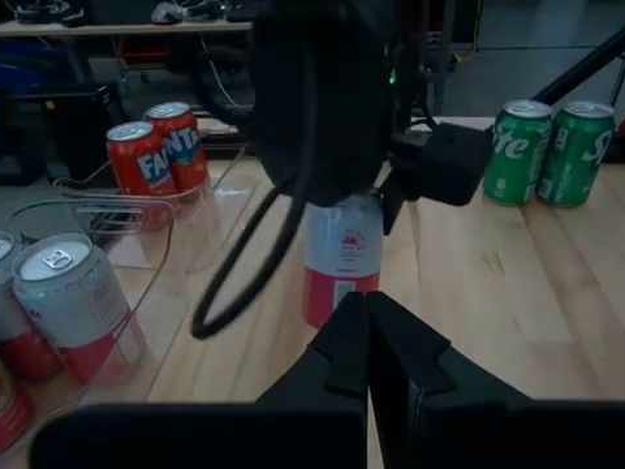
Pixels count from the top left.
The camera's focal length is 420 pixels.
[request] the depth at the green can at [585, 123]? Roughly is fine.
[reply] about 0.48 meters
[request] the depth at the white can at [67, 287]? Roughly is fine.
[reply] about 0.30 meters
[request] the depth at the red can at [171, 117]? Roughly is fine.
[reply] about 0.54 meters
[request] Please tell me how long the green can at [585, 123] is. Roughly is fine.
[reply] about 0.13 meters
[request] Determine the physical width of the green can at [585, 123]. Roughly is fine.
[reply] about 0.06 meters
[request] How long is the white can at [67, 287] in actual size? Roughly is fine.
[reply] about 0.12 meters
